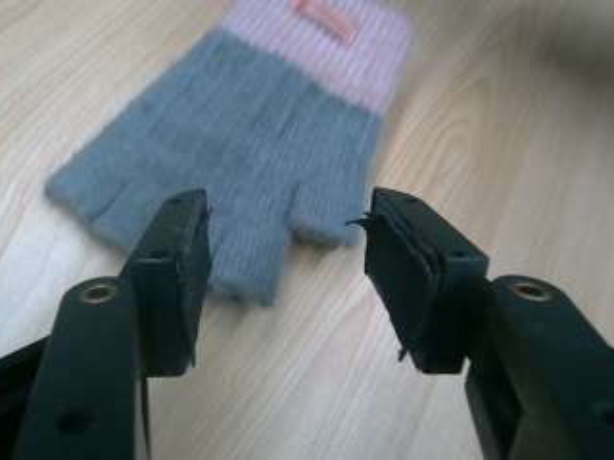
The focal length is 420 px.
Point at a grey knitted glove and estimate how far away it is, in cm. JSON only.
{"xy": [250, 127], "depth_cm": 17.9}
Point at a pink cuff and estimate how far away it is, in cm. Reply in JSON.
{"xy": [352, 62], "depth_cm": 18.1}
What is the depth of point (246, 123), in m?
0.180
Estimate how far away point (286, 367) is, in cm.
15.8
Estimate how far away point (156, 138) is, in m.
0.177
